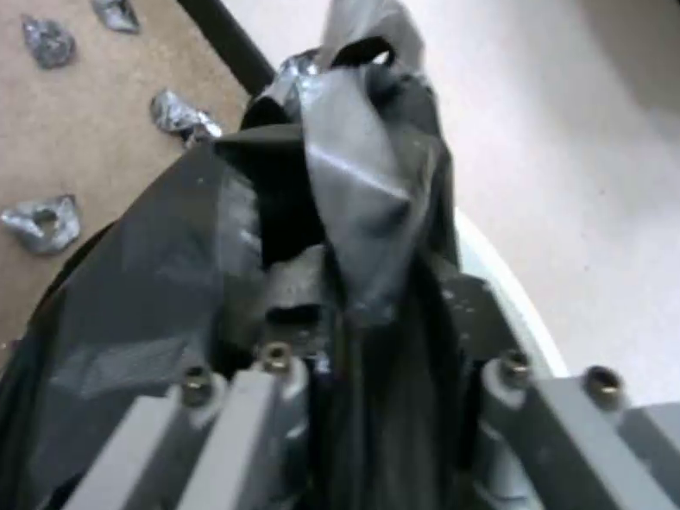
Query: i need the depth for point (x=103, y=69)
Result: 52.1 centimetres
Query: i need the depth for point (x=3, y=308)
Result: 37.5 centimetres
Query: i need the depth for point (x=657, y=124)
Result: 37.6 centimetres
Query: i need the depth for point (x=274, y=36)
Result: 57.9 centimetres
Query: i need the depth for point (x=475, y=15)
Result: 42.8 centimetres
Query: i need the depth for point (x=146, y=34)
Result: 57.8 centimetres
